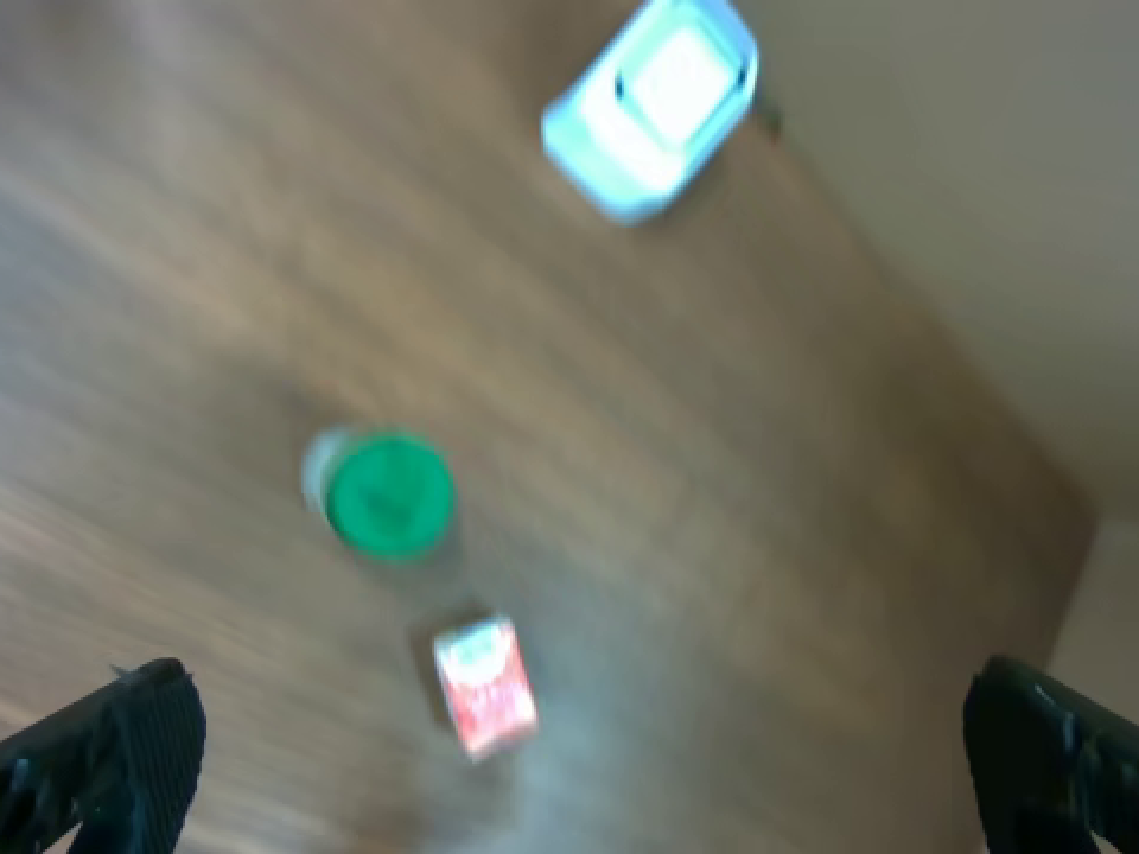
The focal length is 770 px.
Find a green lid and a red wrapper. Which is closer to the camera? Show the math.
Green lid: at (387, 501), depth: about 40.6 cm
Red wrapper: at (482, 677), depth: about 49.8 cm
Depths: 40.6 < 49.8
Closer: green lid
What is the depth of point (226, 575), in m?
0.444
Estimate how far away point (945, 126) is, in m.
0.546
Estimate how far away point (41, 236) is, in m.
0.394
